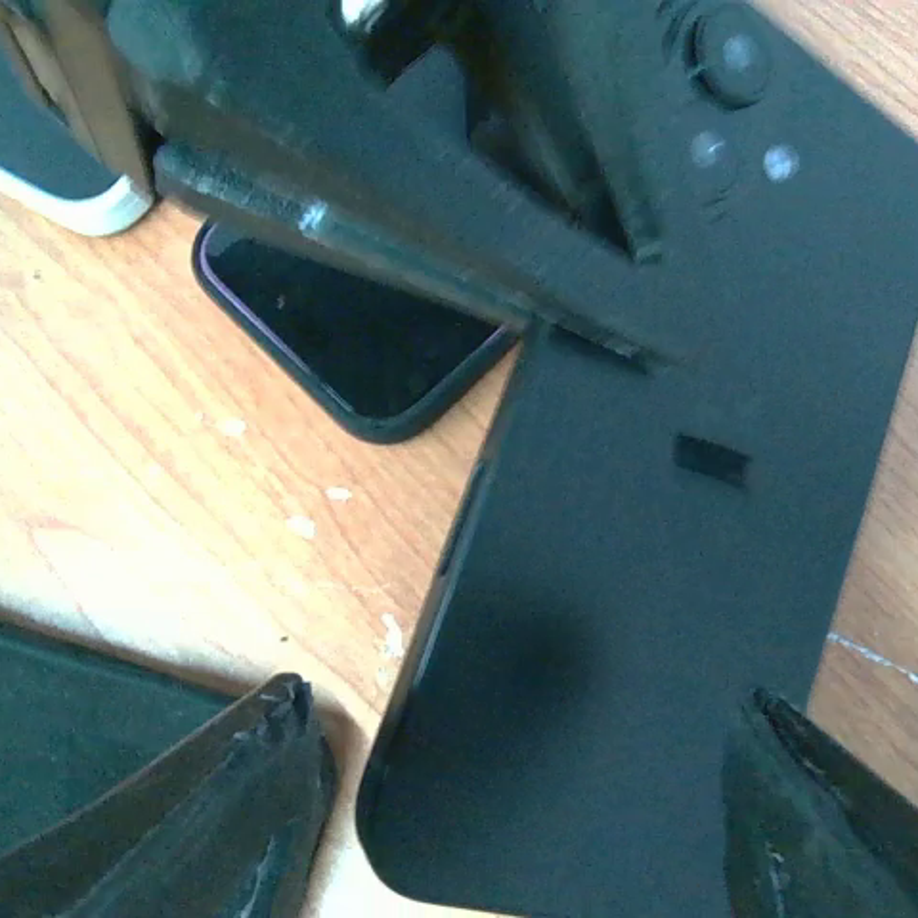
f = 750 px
Starting your eye at the white-rimmed phone at (0, 115) in the image and moving it to the black phone at (335, 345), does your gaze move right or left?
right
Does moving the black phone at (335, 345) a short way to the left in the image take it farther from the white-rimmed phone at (0, 115)?
no
